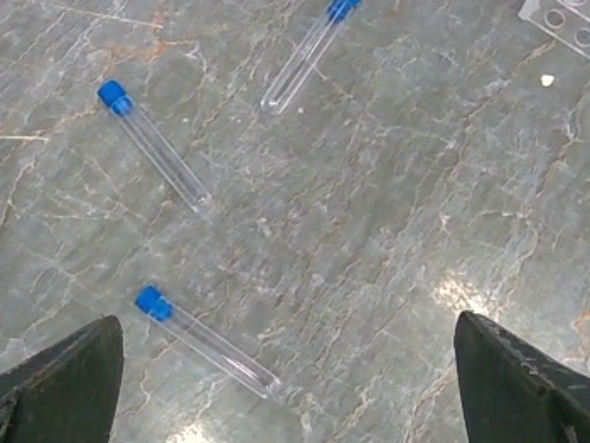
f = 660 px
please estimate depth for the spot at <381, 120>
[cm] 36.1 centimeters
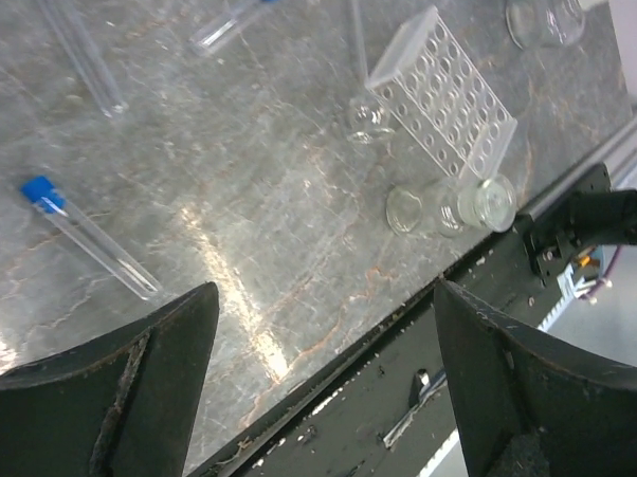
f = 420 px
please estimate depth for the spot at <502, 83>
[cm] 42.1 centimeters
